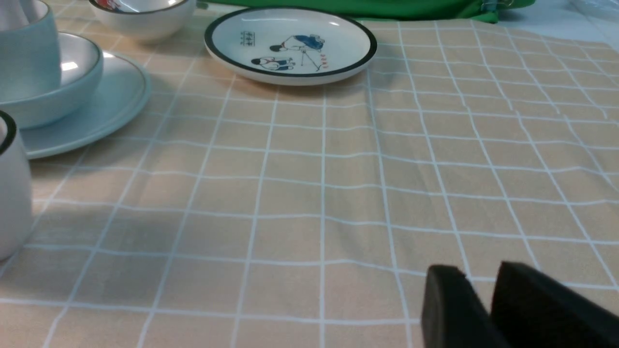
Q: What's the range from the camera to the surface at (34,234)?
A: 11.2 inches.
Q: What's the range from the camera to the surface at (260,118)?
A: 16.0 inches.
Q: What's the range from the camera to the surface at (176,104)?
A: 16.4 inches.
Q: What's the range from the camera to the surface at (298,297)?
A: 10.4 inches.
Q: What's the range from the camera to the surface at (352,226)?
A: 12.2 inches.
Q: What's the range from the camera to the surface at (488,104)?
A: 18.0 inches.
